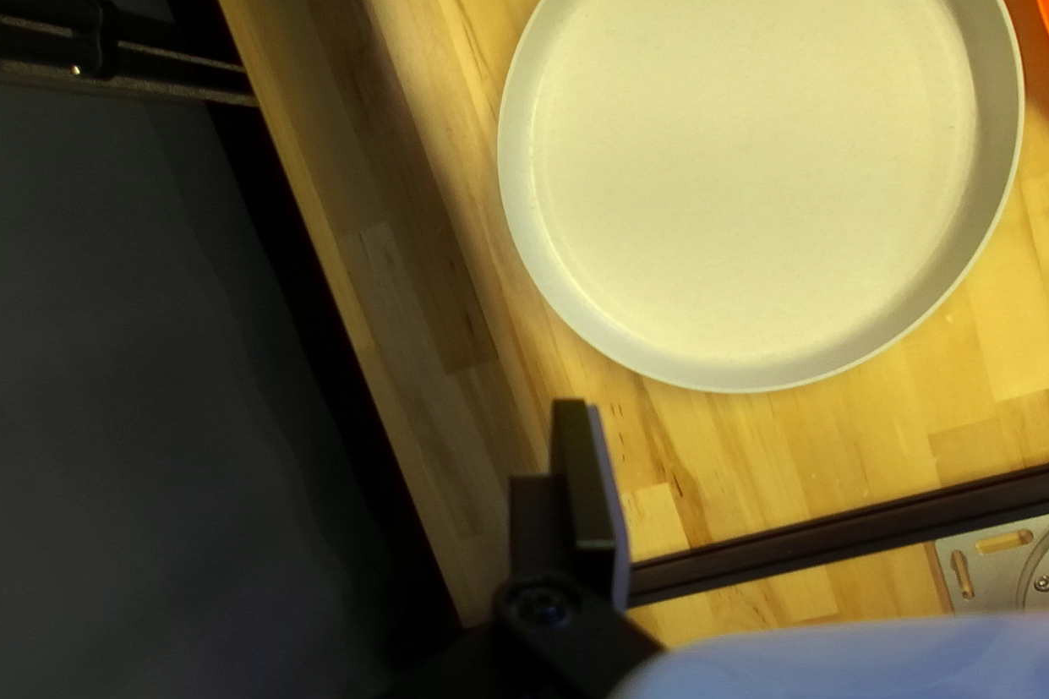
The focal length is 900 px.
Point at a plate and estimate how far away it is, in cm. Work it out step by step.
Pixel: (761, 111)
Edges: (499, 175), (1012, 175)
Apparent span = 1012 − 499 = 513 px
Real span ≈ 24.8 cm
Depth = focal length × real span / apparent span = 900 × 24.8 / 513 = 43.5 cm
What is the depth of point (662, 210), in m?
0.482
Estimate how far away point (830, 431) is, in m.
0.496
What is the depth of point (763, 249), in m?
0.476
